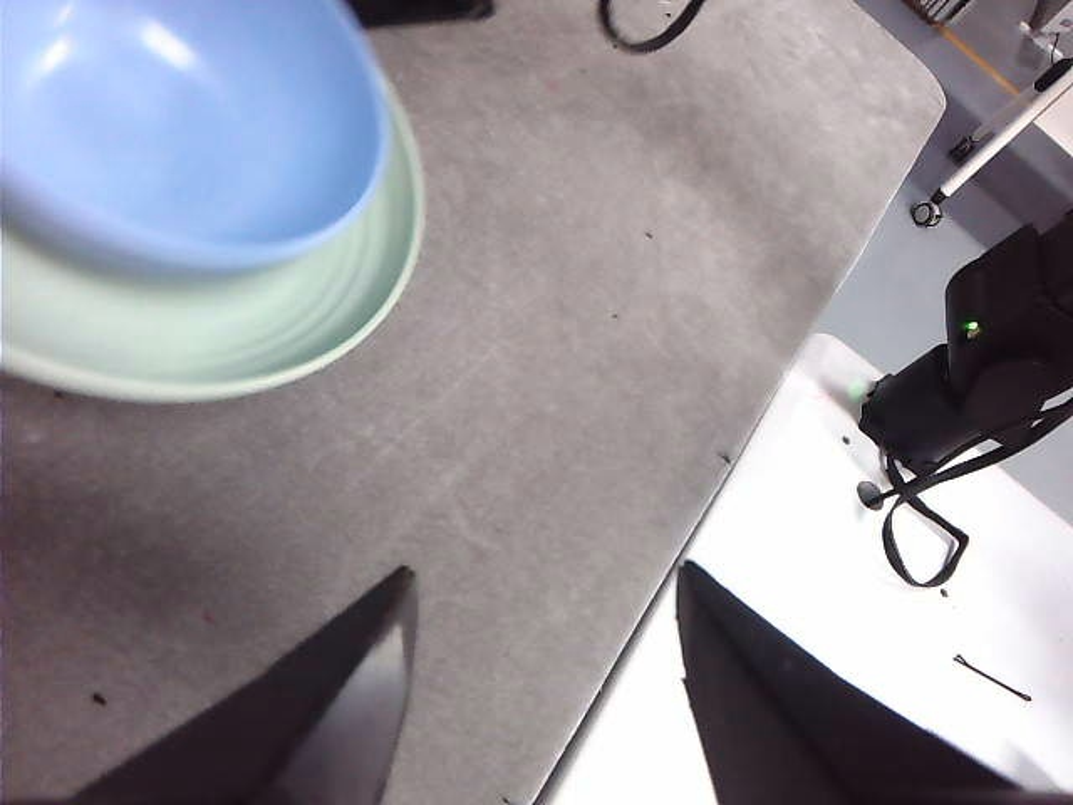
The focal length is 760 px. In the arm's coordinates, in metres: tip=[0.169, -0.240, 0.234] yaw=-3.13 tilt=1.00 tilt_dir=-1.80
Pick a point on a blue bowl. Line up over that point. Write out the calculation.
Blue bowl: pixel (188, 135)
Where the gripper would land: (356, 781)
Offset right in the picture ≈ -0.111 m
Offset up in the picture ≈ 0.221 m
Picture right, in the arm's axes = (cos(yaw), sin(yaw)) = (cos(-3.13), sin(-3.13)) = (-1.000, -0.012)
Picture up, in the arm's axes = (-sin(yaw), cos(yaw)) = (0.012, -1.000)
Move = offset right × picture right + offset up × picture up = -0.111 × (-1.000, -0.012) + 0.221 × (0.012, -1.000) = (0.114, -0.220) m
Target = tip + move = (0.169, -0.240) + (0.114, -0.220) = (0.283, -0.460) m
Length of the move = √(0.114² + (-0.220)²) = 0.248 m
Lined up before moving (within 0.02 m)? 0.248 ≥ 0.02, so no
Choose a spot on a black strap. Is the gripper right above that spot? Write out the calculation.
Black strap: pixel (1041, 423)
Where the gripper would land: (356, 781)
Offset right in the picture ≈ 0.317 m
Offset up in the picture ≈ 0.171 m
Picture right, in the arm's axes = (cos(yaw), sin(yaw)) = (cos(-3.13), sin(-3.13)) = (-1.000, -0.012)
Picture up, in the arm's axes = (-sin(yaw), cos(yaw)) = (0.012, -1.000)
Move = offset right × picture right + offset up × picture up = 0.317 × (-1.000, -0.012) + 0.171 × (0.012, -1.000) = (-0.315, -0.175) m
Target = tip + move = (0.169, -0.240) + (-0.315, -0.175) = (-0.146, -0.415) m
Length of the move = √((-0.315)² + (-0.175)²) = 0.360 m
Lined up (within 0.02 m)? 0.360 ≥ 0.02, so no
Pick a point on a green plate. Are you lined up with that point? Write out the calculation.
Green plate: pixel (88, 331)
Where the gripper would land: (356, 781)
Offset right in the picture ≈ -0.122 m
Offset up in the picture ≈ 0.130 m
Picture right, in the arm's axes = (cos(yaw), sin(yaw)) = (cos(-3.13), sin(-3.13)) = (-1.000, -0.012)
Picture up, in the arm's axes = (-sin(yaw), cos(yaw)) = (0.012, -1.000)
Move = offset right × picture right + offset up × picture up = -0.122 × (-1.000, -0.012) + 0.130 × (0.012, -1.000) = (0.124, -0.129) m
Target = tip + move = (0.169, -0.240) + (0.124, -0.129) = (0.293, -0.369) m
Length of the move = √(0.124² + (-0.129)²) = 0.179 m
Lined up (within 0.02 m)? 0.179 ≥ 0.02, so no
